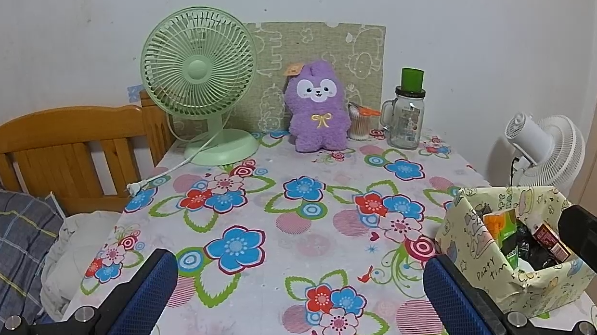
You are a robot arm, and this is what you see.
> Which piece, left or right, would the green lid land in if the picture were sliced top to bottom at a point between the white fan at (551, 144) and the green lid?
left
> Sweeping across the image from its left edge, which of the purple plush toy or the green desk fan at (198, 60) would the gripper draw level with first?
the green desk fan
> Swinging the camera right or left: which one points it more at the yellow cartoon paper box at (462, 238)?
right
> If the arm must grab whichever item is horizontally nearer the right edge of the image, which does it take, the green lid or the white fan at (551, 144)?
the white fan
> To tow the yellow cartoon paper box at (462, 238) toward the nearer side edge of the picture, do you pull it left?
no
